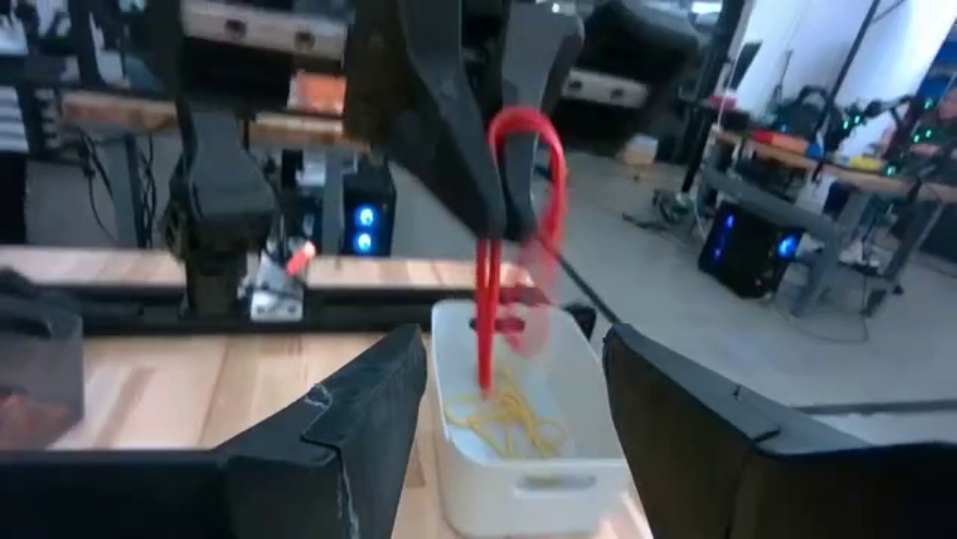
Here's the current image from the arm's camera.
1. How far back from the lens is the white basket at column 522, row 448? Use a full sentence.
The white basket at column 522, row 448 appears at a camera distance of 41.8 centimeters.
2. In the image, to point at the white basket at column 522, row 448, up or down for the end effector? Use a full sentence.
For pointing at the white basket at column 522, row 448, the required shift in the wrist image is down.
3. Would you say the white basket at column 522, row 448 is left or right of the gripper? Use a full sentence.
The lateral correction needed for the white basket at column 522, row 448 is to the right.
